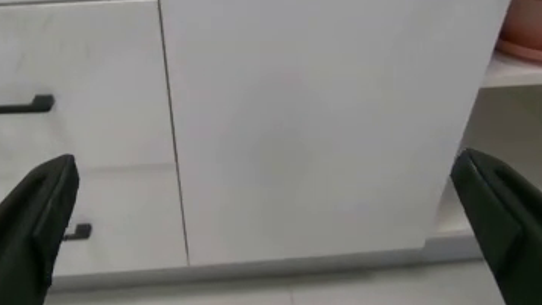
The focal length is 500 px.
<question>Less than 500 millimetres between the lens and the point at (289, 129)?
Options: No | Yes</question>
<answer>No</answer>
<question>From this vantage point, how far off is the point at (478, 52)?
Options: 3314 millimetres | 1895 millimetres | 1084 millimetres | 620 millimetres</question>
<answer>620 millimetres</answer>
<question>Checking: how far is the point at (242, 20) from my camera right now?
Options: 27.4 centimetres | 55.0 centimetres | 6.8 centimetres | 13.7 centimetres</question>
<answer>55.0 centimetres</answer>
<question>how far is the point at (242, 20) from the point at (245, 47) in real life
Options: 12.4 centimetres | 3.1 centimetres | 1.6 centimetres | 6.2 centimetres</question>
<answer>3.1 centimetres</answer>
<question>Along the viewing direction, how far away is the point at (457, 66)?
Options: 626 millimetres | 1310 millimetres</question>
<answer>626 millimetres</answer>
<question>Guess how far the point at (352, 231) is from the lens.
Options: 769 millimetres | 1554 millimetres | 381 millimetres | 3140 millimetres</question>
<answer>769 millimetres</answer>
